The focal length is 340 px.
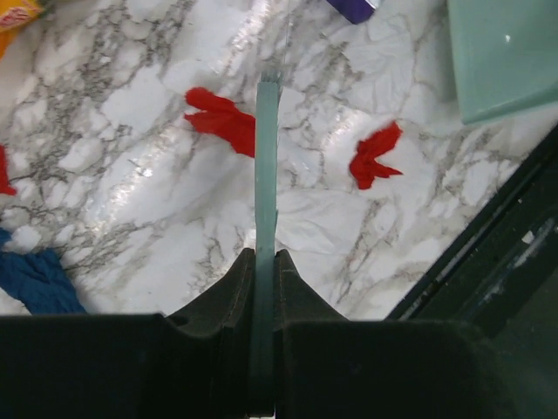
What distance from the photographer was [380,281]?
402 millimetres

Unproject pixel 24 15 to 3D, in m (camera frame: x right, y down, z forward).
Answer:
(-0.166, -0.128, 0.220)

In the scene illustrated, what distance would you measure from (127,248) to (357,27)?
307 mm

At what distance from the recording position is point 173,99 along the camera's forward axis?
0.305 meters

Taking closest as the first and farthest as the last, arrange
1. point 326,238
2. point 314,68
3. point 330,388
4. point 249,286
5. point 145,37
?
point 330,388
point 249,286
point 145,37
point 314,68
point 326,238

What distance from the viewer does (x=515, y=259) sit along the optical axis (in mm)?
441

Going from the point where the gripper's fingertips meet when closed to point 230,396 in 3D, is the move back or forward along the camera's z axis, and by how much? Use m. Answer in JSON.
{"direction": "back", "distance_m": 0.082}

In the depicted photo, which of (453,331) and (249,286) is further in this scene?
(249,286)

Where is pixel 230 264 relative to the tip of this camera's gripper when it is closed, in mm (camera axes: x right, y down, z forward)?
(-46, 33, 205)

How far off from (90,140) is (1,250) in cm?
12.6

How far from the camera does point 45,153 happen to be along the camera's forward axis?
0.958 ft

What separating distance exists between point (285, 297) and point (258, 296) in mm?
14

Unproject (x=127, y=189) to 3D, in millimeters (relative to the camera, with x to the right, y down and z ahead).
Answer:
(-142, -22, 314)

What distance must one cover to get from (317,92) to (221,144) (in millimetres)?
107

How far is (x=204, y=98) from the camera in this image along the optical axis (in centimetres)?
30.9

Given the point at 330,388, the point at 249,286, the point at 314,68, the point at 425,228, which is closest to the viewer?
the point at 330,388

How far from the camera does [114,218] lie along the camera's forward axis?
1.041 ft

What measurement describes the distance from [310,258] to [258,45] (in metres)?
0.219

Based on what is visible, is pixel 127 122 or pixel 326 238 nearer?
pixel 127 122

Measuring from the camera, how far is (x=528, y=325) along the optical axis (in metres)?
0.472

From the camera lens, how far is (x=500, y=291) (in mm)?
445

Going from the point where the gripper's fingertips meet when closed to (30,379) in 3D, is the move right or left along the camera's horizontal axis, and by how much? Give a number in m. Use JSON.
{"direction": "left", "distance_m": 0.017}

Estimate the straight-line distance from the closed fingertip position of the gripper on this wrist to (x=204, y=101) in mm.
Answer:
210

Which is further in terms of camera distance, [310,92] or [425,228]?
[425,228]

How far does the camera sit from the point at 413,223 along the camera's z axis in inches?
15.51

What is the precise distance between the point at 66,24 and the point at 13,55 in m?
0.048

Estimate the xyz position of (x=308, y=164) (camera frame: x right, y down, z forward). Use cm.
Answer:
(2.7, -5.0, 34.8)
